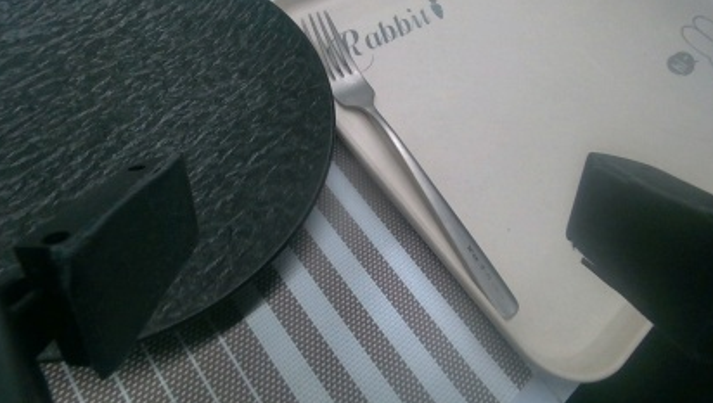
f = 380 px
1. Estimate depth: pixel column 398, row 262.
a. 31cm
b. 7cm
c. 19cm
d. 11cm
c
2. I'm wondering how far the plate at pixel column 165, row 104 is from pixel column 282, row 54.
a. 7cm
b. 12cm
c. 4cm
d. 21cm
a
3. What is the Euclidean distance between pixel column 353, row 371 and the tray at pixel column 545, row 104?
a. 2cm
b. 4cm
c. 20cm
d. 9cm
c
